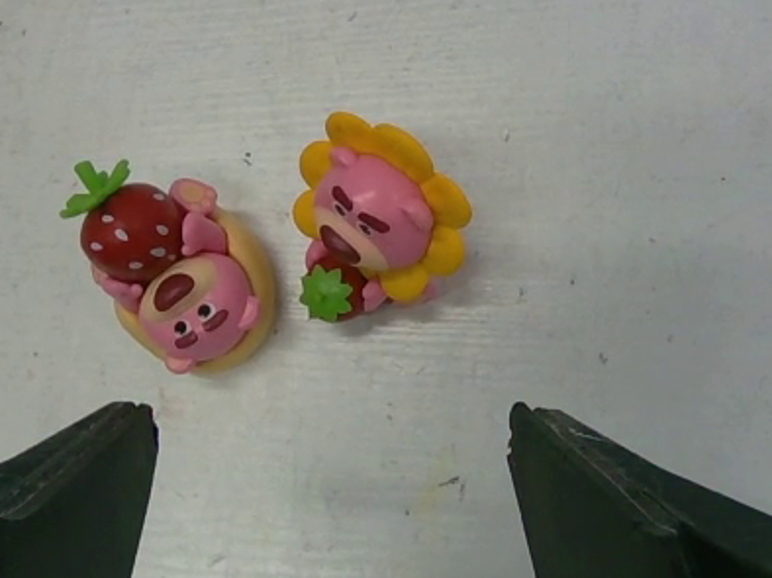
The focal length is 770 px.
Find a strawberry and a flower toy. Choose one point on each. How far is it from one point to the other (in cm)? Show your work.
Strawberry: pixel (132, 226), depth ≈ 22.4 cm
Flower toy: pixel (385, 218), depth ≈ 20.9 cm
Difference across the image ≈ 7.2 cm
Depth difference = 22.4 - 20.9 = 1.5 cm
Total distance = √(difference across the image² + depth difference²) = √(7.2² + 1.5²) = 7.4 cm
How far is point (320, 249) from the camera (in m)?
0.24
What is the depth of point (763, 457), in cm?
22.7
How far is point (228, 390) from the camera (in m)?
0.26
